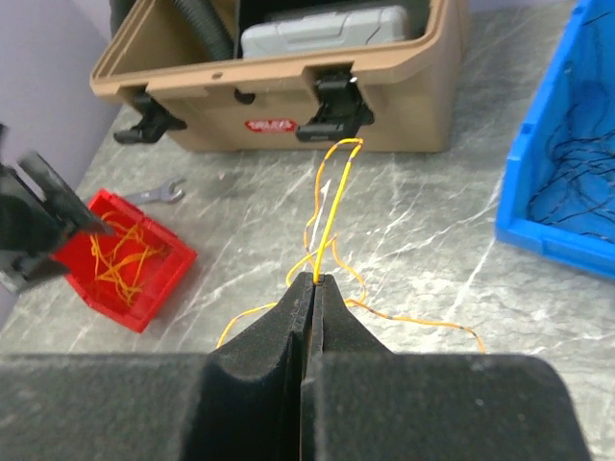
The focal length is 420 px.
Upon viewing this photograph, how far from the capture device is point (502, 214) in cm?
35.1

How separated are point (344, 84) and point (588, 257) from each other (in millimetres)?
255

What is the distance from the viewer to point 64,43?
0.784m

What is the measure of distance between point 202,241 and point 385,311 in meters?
0.282

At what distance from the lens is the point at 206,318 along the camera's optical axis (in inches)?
20.56

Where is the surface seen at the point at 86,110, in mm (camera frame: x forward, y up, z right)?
(827, 232, -428)

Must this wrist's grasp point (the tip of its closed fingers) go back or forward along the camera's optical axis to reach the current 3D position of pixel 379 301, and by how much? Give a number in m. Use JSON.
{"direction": "forward", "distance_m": 0.287}

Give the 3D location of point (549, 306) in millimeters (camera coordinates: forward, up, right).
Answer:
(364, -69, 219)

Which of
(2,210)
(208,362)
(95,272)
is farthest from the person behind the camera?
(95,272)

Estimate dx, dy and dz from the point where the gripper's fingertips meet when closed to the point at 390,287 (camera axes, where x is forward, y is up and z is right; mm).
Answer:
(288, -42, 85)

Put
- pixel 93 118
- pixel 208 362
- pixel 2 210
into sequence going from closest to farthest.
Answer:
pixel 208 362 → pixel 2 210 → pixel 93 118

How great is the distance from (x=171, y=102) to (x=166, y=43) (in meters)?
0.173

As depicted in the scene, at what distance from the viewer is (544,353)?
35.0cm

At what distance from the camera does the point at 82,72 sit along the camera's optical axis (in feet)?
2.674

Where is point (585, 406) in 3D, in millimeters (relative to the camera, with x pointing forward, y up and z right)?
(322, -142, 225)

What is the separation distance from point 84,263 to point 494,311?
1.773ft

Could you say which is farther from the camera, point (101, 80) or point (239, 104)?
point (101, 80)

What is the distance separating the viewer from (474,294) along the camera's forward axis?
1.303 feet

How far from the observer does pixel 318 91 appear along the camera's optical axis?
1.306ft

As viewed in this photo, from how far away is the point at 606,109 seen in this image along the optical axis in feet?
1.358

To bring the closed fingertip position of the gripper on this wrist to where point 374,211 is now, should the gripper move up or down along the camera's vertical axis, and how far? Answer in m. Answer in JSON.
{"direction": "up", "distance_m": 0.040}

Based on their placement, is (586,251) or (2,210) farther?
(2,210)

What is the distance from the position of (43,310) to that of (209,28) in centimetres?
49.2

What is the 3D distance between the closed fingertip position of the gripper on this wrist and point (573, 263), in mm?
302

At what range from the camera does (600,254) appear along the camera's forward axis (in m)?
0.317

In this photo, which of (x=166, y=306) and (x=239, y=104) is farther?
(x=166, y=306)

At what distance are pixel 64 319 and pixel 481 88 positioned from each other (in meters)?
0.661
